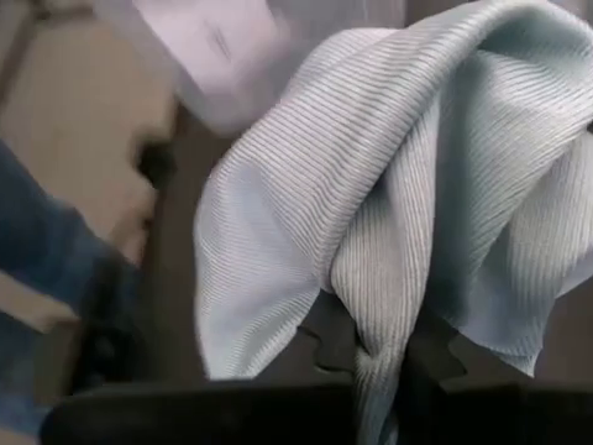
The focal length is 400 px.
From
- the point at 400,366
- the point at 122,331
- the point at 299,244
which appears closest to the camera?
the point at 400,366

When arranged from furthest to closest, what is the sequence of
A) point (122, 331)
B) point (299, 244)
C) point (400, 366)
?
point (122, 331)
point (299, 244)
point (400, 366)

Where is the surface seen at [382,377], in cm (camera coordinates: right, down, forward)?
(1.6, 2.9, 7.4)

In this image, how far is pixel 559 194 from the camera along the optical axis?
3.60 inches

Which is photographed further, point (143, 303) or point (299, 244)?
point (143, 303)

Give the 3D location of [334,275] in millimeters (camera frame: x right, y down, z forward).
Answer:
(8, 12, 87)

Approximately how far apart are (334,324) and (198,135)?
0.272 meters

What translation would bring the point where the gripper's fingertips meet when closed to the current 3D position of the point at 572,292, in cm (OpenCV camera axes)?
(12.6, 1.8, 9.1)

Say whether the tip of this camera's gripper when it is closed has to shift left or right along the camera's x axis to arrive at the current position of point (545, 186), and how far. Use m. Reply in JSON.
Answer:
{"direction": "right", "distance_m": 0.041}

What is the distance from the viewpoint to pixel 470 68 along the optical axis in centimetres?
9.0

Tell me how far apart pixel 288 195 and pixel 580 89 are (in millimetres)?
70

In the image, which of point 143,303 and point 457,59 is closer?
point 457,59

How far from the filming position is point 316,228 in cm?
8.8

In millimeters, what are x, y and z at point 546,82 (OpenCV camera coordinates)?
(57, -32, 86)

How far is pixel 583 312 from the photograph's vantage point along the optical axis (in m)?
0.193

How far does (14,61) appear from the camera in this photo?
1.986 m

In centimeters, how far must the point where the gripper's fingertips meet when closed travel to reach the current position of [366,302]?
2.8

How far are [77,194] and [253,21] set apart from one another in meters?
1.542

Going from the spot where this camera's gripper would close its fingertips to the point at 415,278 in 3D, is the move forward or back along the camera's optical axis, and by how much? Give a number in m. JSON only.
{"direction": "back", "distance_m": 0.030}

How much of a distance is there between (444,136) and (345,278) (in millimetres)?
43

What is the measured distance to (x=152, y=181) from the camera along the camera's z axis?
321 millimetres

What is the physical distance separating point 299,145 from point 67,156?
1.790 metres

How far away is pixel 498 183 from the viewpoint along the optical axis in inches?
3.35

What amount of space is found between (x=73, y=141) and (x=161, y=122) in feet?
1.301

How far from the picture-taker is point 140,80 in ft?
5.475

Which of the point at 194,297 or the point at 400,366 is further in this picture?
the point at 194,297

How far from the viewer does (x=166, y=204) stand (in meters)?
0.303
